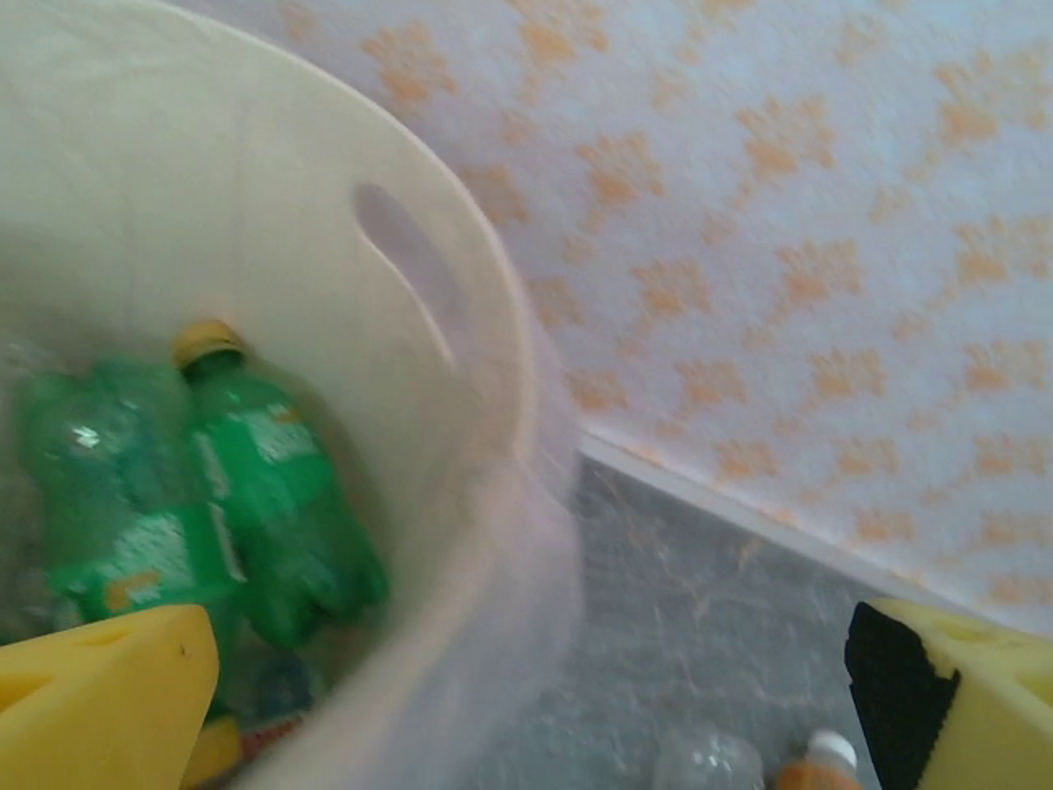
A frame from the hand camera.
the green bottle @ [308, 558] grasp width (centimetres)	5.1
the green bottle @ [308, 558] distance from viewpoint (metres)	0.264
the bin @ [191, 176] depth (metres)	0.267
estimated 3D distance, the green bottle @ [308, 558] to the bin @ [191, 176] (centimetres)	16.5
